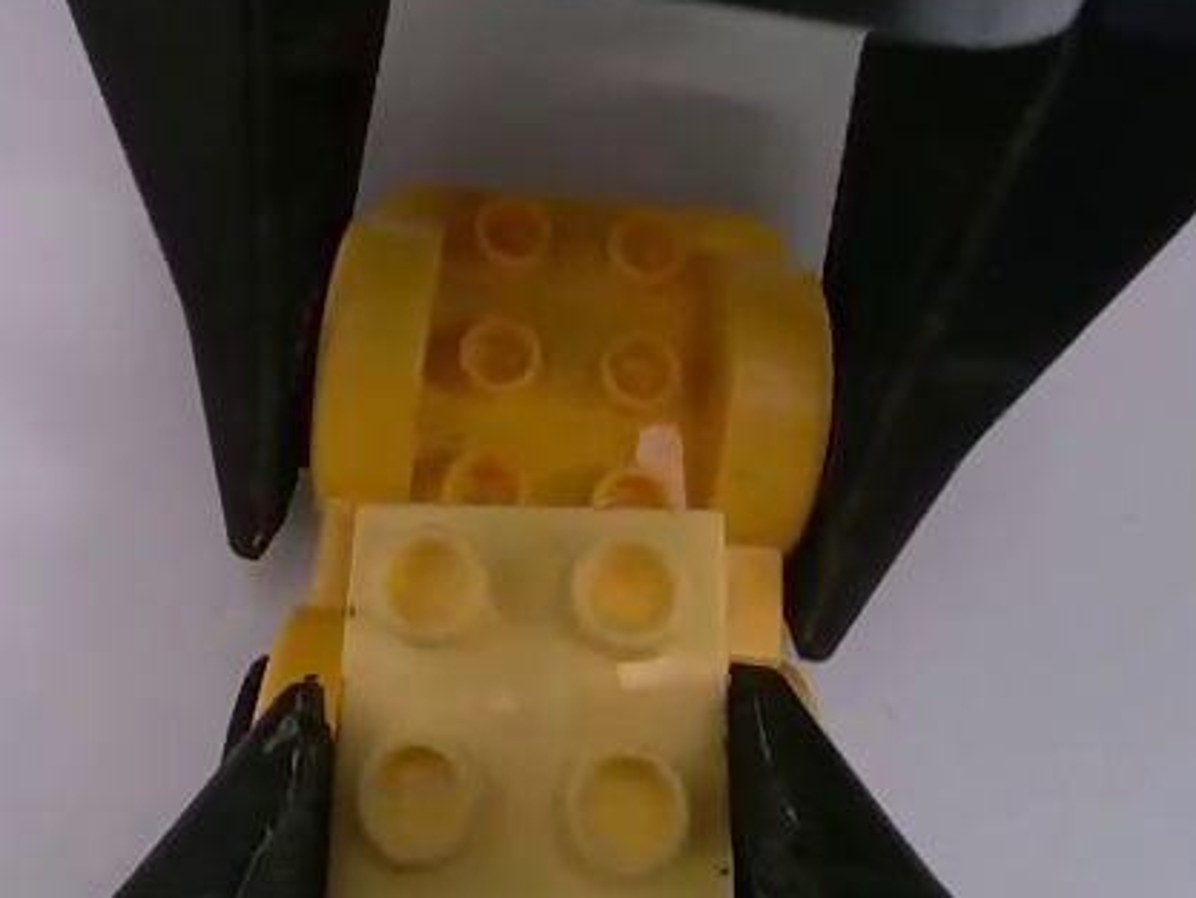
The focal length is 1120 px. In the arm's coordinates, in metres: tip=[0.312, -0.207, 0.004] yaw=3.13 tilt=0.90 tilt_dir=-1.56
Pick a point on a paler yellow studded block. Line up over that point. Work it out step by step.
Paler yellow studded block: pixel (529, 847)
Where the gripper would land: (486, 747)
Offset right in the picture ≈ 0.003 m
Offset up in the picture ≈ -0.008 m
Picture right, in the arm's axes = (cos(yaw), sin(yaw)) = (cos(3.13), sin(3.13)) = (-1.000, 0.012)
Picture up, in the arm's axes = (-sin(yaw), cos(yaw)) = (-0.012, -1.000)
Move = offset right * picture right + offset up * picture up = 0.003 * (-1.000, 0.012) + (-0.008) * (-0.012, -1.000) = (-0.003, 0.008) m
Goal = tip + move = (0.312, -0.207) + (-0.003, 0.008) = (0.309, -0.199) m
Distance to move = sqrt((-0.003)^2 + 0.008^2) = 0.009 m
Already lined up (within 0.02 m)? 0.009 < 0.02, so yes
